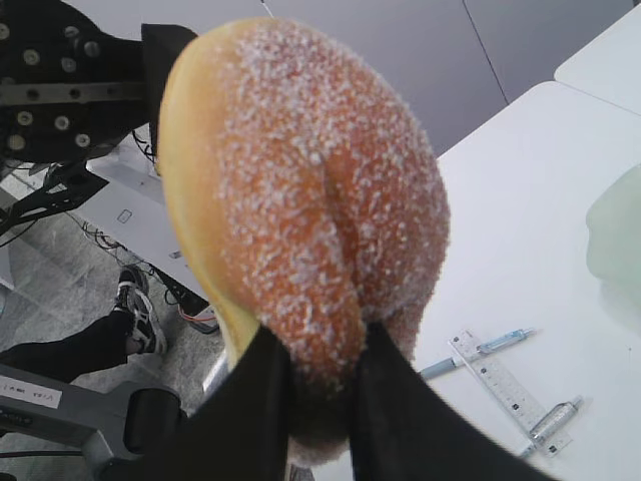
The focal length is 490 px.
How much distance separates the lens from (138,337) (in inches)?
84.60

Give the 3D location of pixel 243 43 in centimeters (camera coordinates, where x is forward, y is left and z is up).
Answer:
(10.5, 1.7, 3.8)

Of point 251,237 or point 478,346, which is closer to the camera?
point 251,237

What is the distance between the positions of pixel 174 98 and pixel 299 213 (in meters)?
0.039

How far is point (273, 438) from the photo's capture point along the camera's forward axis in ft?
0.241

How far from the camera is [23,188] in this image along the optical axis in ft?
5.858

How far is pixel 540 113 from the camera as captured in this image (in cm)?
75.7

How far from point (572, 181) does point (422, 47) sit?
924 mm

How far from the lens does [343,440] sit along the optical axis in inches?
4.25

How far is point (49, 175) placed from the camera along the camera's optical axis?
1.702 m

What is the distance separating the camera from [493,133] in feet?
2.593

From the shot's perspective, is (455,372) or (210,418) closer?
(210,418)

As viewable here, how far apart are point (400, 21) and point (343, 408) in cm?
144.4

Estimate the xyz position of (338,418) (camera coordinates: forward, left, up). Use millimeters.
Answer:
(103, -3, -41)

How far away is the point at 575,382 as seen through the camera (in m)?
0.488

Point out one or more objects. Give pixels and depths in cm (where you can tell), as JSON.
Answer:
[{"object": "grey floor", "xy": [81, 261], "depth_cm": 329.4}, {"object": "dark-trousered leg", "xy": [55, 353]}, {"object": "black-and-white sneaker", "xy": [136, 302], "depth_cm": 223.2}, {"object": "grey labelled housing", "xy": [45, 402], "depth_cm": 48.6}]

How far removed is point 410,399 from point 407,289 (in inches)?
1.41

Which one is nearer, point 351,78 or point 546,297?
point 351,78
